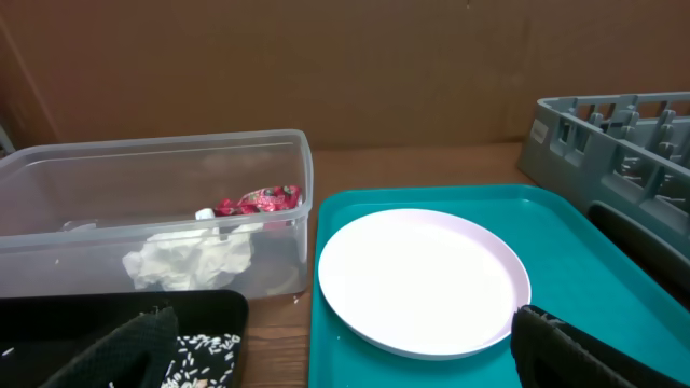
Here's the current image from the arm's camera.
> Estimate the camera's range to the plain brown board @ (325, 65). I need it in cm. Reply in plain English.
It's about 55 centimeters away.
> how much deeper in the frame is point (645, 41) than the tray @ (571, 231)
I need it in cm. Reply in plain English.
Looks like 16 centimeters.
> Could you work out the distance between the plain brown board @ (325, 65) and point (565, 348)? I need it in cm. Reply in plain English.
approx 54 centimeters
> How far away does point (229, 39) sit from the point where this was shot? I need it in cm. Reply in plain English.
Somewhere near 53 centimeters.
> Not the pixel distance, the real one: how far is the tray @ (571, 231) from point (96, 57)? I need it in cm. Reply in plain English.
Looks like 71 centimeters.
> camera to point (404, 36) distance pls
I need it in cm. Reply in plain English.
53 centimeters, roughly.
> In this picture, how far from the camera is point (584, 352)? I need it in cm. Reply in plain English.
It's 7 centimeters away.
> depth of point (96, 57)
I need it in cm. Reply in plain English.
Estimated at 54 centimeters.
